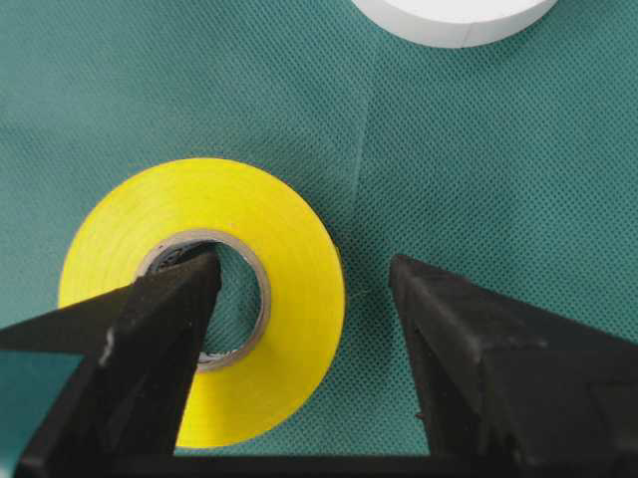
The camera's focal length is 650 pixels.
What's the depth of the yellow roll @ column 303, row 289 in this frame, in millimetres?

The yellow roll @ column 303, row 289 sits about 163 mm away.

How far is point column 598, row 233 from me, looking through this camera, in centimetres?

18.1 cm from the camera.

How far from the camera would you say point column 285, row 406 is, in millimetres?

Estimated at 162 mm.

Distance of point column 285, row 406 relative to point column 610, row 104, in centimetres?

Roughly 12.3 cm in a straight line.

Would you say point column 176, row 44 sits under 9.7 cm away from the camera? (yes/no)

no

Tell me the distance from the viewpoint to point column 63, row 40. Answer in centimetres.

Its depth is about 19.2 cm.

